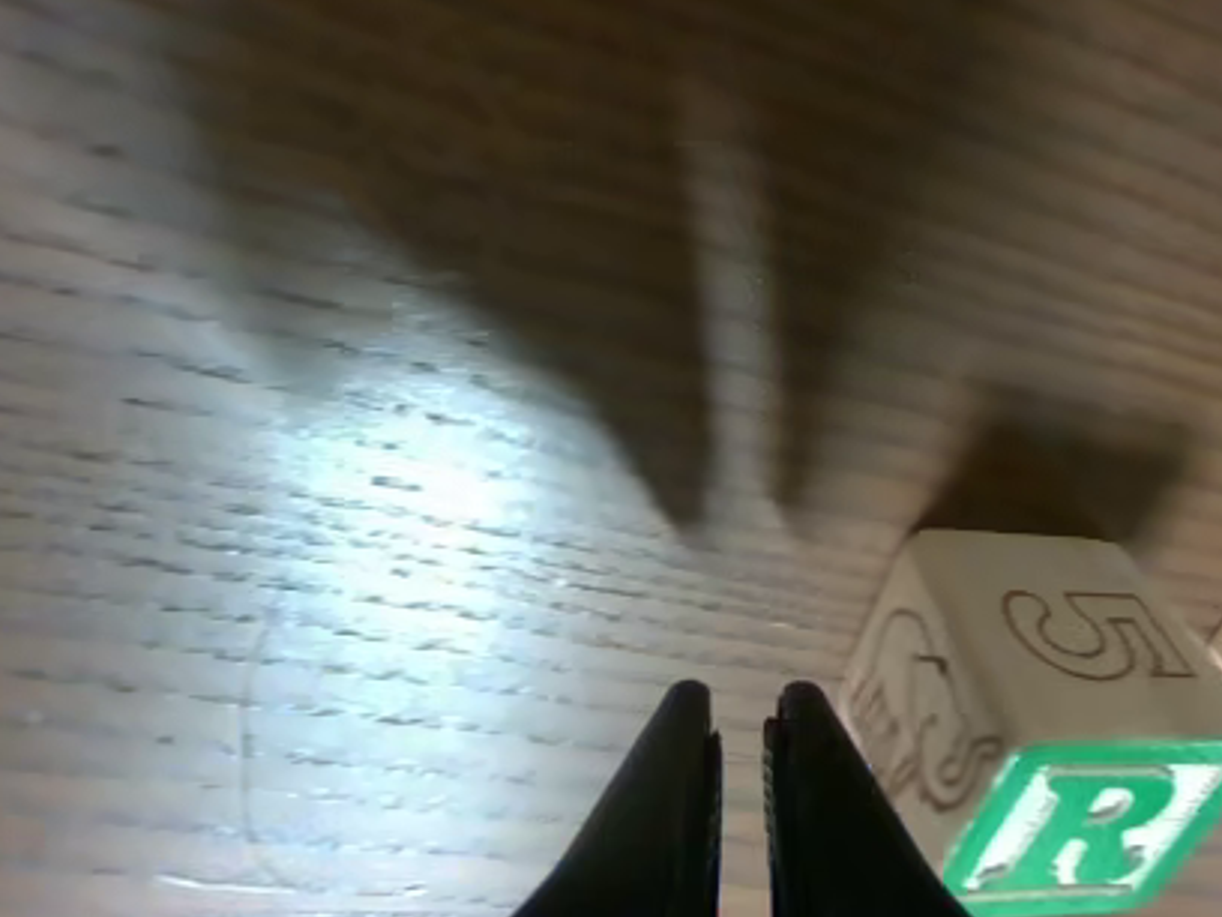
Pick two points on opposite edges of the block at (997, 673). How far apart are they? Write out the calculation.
Physical size ≈ 4.5 cm
Edges: (898, 555), (1168, 876)
Apparent size = √((1168 - 898)² + (876 - 555)²) = 419 px
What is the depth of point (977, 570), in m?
0.109
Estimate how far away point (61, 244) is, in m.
0.077
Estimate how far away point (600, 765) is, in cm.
12.6
